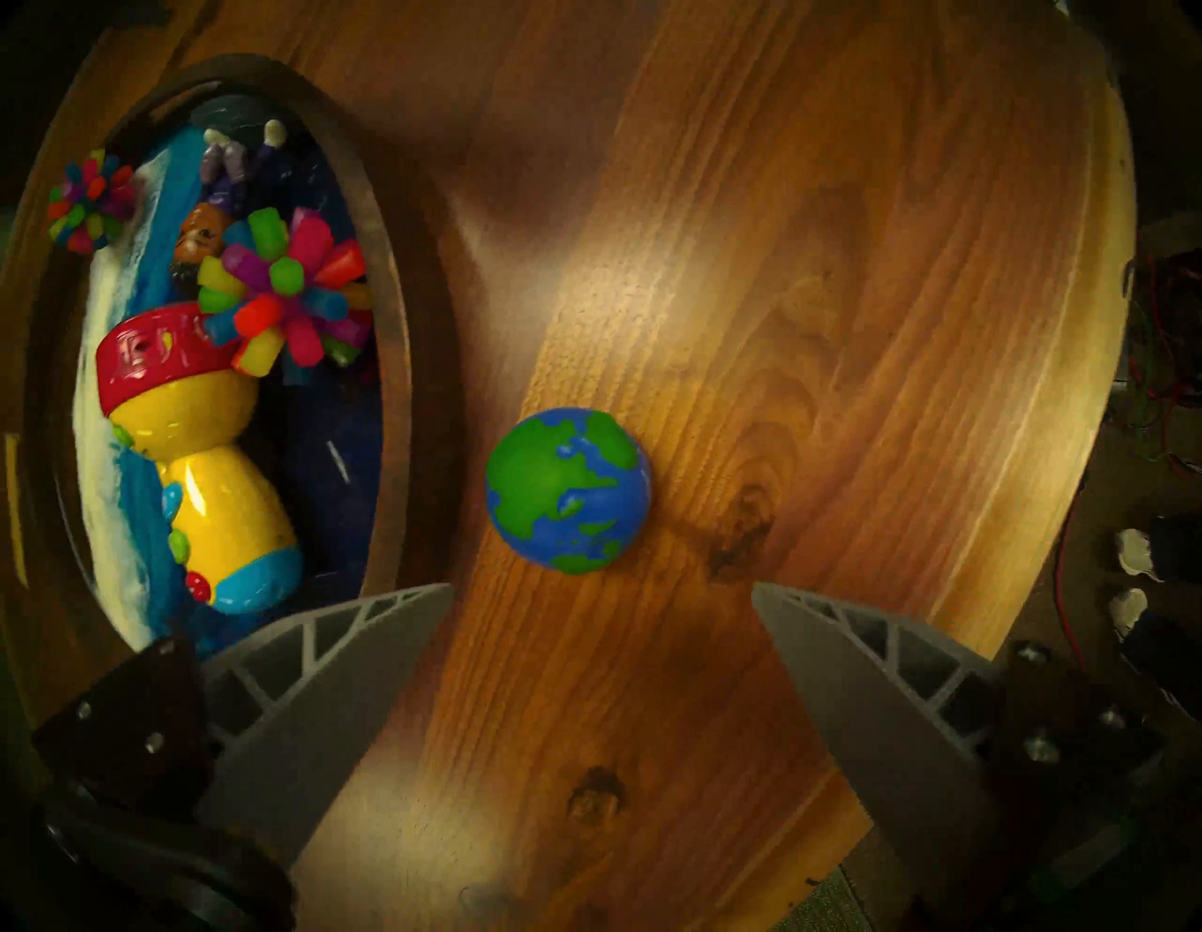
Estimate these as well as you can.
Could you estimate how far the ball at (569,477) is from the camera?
About 5.9 inches.
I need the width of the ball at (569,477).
About 2.3 inches.
